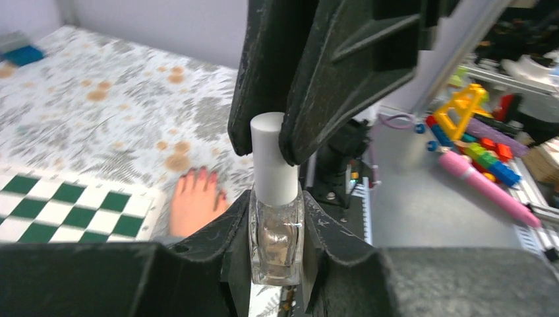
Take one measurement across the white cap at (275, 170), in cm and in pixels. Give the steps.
True size: about 3.4 cm
Edge pixels: (272, 112), (277, 206)
Size in pixels = sqrt((277 - 272)^2 + (206 - 112)^2) = 94 px
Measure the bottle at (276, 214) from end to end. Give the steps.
True size: about 6.7 cm
Edge pixels: (276, 112), (276, 285)
Size in pixels = 285 - 112 = 173 px
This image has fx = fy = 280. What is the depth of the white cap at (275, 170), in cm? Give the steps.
Distance = focal length * true size / size in pixels = 280 * 3.4 / 94 = 10.1 cm
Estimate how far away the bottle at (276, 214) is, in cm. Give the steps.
Distance = focal length * true size / size in pixels = 280 * 6.7 / 173 = 10.8 cm
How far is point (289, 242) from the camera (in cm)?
10.5
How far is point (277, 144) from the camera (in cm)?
9.1
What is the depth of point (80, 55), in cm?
70.2
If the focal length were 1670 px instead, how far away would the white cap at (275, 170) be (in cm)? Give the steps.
Distance = focal length * true size / size in pixels = 1670 * 3.4 / 94 = 60.4 cm
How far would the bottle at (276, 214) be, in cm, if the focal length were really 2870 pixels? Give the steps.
Distance = focal length * true size / size in pixels = 2870 * 6.7 / 173 = 111.2 cm
